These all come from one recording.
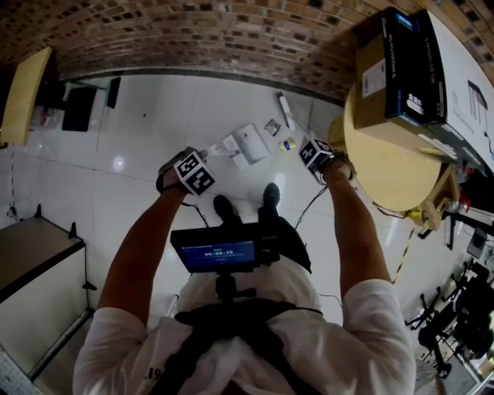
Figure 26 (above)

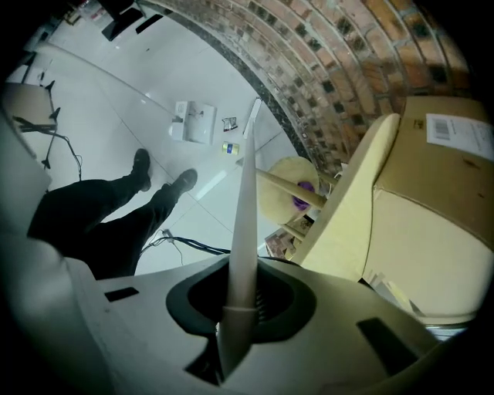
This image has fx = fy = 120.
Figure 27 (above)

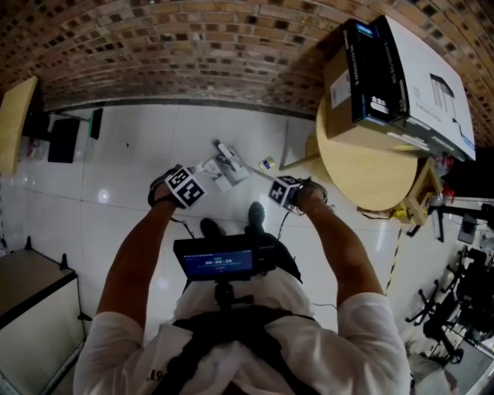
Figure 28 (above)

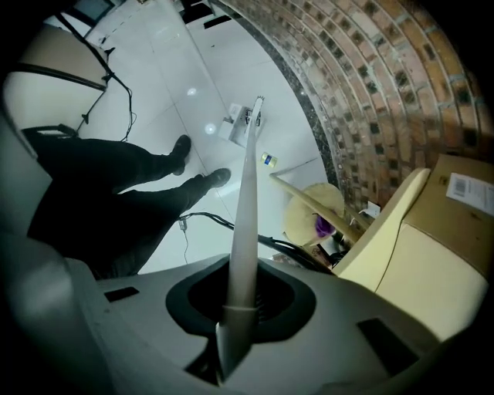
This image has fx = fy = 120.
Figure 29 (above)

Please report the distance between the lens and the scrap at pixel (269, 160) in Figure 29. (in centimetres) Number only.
74.3
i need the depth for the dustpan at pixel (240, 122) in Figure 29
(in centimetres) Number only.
67.7
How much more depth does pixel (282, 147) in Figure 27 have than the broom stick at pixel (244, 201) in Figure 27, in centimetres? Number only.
64.9
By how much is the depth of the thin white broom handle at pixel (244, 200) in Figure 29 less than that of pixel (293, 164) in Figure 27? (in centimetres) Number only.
41.7
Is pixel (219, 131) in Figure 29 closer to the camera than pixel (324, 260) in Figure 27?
no
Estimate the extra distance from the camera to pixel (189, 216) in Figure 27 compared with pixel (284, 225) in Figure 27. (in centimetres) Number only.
17.3
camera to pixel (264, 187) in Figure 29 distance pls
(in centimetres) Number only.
79.9
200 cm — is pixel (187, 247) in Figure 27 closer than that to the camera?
yes
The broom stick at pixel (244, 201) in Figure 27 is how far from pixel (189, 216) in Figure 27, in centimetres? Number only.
81.7
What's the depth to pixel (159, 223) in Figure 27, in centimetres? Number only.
42.2
